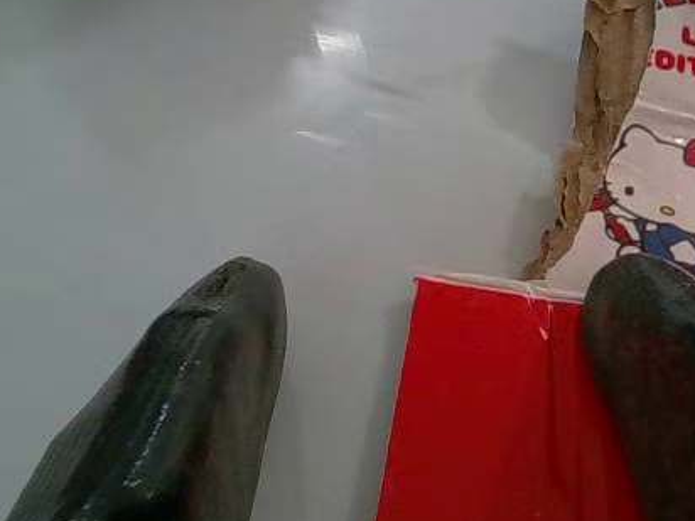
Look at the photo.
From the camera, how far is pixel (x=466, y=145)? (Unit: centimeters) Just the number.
13.2
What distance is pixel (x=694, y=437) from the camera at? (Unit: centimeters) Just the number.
6.9
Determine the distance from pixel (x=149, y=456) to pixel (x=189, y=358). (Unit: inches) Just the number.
0.5
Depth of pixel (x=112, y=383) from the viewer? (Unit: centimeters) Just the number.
6.7
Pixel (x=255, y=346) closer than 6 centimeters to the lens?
No
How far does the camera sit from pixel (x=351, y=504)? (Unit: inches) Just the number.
3.8
